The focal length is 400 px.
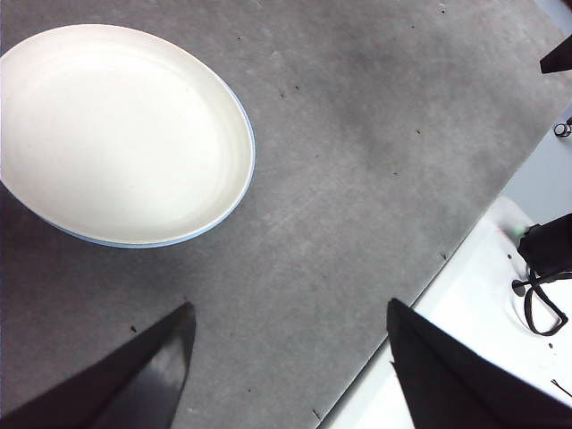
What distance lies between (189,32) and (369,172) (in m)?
0.240

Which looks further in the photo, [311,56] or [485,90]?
[485,90]

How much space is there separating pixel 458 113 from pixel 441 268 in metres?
0.236

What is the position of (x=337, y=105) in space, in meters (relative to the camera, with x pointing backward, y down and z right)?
(-0.467, -0.126, 0.051)

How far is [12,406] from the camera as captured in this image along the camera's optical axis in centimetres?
25.7

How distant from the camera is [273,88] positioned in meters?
0.438

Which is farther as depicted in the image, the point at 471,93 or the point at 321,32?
the point at 471,93

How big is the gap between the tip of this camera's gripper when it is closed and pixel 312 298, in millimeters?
248

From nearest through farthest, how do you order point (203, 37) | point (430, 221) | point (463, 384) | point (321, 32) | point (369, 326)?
point (463, 384) < point (369, 326) < point (203, 37) < point (430, 221) < point (321, 32)

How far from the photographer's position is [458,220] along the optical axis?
476 mm

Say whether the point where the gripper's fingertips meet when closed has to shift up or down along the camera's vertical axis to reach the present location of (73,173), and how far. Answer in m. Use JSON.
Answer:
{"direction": "up", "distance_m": 0.060}

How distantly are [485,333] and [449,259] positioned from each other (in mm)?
84

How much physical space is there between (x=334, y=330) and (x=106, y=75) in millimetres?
287

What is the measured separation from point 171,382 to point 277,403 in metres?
0.244

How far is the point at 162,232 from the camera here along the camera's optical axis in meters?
0.297

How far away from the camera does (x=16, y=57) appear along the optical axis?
0.279 m

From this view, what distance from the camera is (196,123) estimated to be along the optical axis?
0.352 metres

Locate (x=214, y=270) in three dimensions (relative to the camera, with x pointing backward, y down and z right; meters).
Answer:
(-0.342, 0.047, -0.066)

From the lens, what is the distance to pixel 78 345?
283 mm

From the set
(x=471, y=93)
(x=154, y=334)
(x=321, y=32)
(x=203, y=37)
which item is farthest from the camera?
(x=471, y=93)

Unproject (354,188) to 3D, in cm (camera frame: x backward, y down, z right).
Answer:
(-43.3, -2.9, 6.6)

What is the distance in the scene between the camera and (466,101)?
1.868ft

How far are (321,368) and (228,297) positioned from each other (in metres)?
0.100

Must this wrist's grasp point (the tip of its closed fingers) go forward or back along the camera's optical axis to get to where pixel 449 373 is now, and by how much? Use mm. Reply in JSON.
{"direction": "back", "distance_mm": 41}

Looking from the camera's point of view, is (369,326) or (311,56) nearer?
(369,326)

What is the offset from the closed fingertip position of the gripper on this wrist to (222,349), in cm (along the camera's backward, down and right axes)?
(-19.7, 7.6, -5.7)

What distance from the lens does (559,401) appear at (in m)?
0.071
